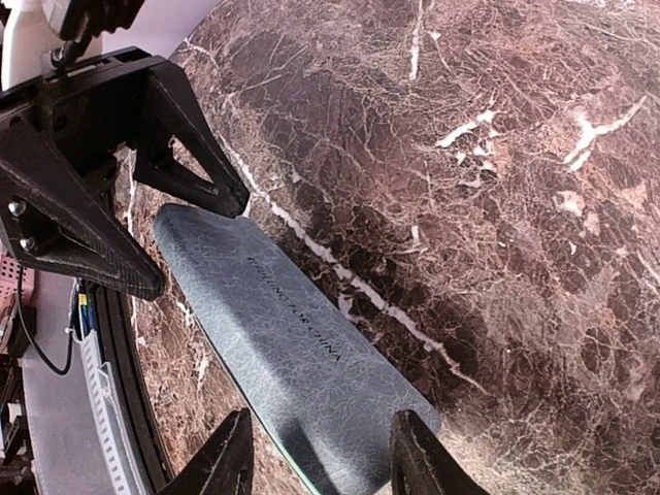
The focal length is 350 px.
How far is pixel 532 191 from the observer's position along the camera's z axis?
15.1cm

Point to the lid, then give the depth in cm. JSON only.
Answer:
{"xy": [294, 351], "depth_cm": 12.0}

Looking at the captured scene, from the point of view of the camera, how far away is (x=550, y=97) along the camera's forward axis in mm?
154

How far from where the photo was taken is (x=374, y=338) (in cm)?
17.8

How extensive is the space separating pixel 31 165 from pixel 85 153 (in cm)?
5.4

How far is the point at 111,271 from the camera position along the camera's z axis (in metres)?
0.114

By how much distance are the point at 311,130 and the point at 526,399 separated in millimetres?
209

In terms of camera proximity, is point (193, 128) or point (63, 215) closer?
point (63, 215)

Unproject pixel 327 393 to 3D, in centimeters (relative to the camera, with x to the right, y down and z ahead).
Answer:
(0.2, 4.7, 10.8)

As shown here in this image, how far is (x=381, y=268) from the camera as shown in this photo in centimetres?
18.6

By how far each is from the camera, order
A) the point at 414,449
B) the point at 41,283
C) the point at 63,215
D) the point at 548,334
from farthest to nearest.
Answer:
1. the point at 41,283
2. the point at 548,334
3. the point at 63,215
4. the point at 414,449

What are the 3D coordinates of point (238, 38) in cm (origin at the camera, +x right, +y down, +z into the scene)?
(-8.9, -23.0, 33.5)

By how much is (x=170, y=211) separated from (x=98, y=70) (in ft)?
0.253

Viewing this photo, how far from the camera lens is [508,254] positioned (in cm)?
15.2

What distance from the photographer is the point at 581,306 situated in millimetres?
127

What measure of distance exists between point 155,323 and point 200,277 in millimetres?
186

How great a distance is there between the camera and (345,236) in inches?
7.97

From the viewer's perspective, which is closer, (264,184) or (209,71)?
(264,184)
